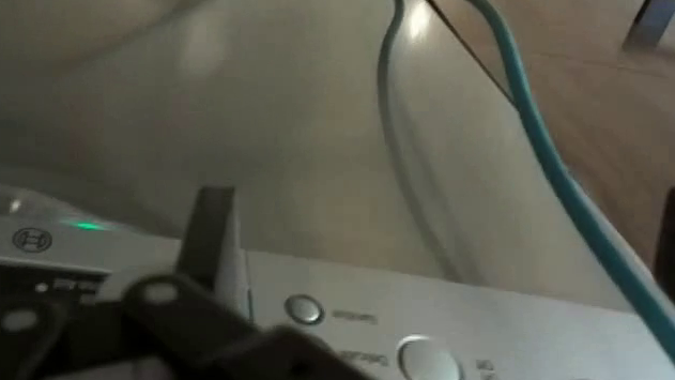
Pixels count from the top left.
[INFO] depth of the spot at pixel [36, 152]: 0.32 m
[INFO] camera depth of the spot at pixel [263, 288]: 0.26 m
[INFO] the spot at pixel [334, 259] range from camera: 0.32 m
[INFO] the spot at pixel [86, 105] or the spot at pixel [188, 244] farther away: The spot at pixel [86, 105]
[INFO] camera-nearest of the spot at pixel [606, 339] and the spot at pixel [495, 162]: The spot at pixel [606, 339]
